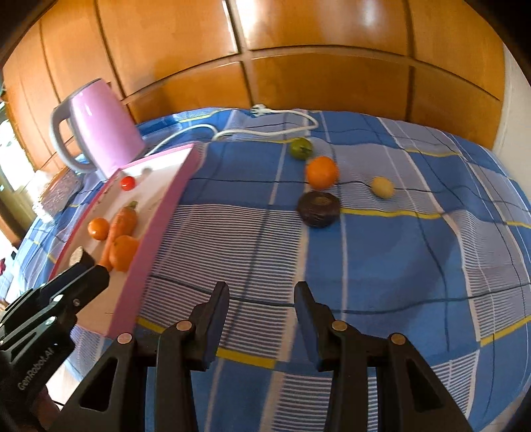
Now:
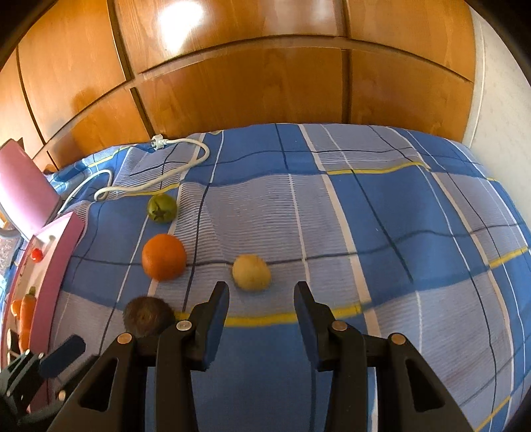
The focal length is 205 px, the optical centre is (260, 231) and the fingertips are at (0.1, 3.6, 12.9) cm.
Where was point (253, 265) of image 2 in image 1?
[385, 183]
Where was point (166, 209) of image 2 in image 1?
[308, 148]
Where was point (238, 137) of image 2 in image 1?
[336, 117]
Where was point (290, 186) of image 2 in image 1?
[386, 152]
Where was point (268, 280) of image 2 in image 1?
[392, 193]
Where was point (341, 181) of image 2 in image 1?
[415, 156]
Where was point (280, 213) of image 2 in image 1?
[385, 165]
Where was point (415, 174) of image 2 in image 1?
[457, 160]
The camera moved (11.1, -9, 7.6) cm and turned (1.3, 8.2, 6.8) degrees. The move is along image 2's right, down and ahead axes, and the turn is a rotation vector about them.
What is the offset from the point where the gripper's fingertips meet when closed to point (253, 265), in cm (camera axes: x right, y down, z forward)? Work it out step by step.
Match in image 1: (385, 183)
Lens distortion: too large to triangulate
Depth by eye: about 13.8 cm
Right of the camera = (x - centre x) * depth / focal length = (253 - 260) * 13.8 / 205 = -0.5 cm
Down from the camera = (y - centre y) * depth / focal length = (265 - 231) * 13.8 / 205 = 2.3 cm
Offset = (right, down, depth) - fingertips = (-0.5, 2.3, 13.8) - (0.1, 3.6, 12.9) = (-0.6, -1.3, 0.9) cm
Would the fingertips close on that exact spot? maybe
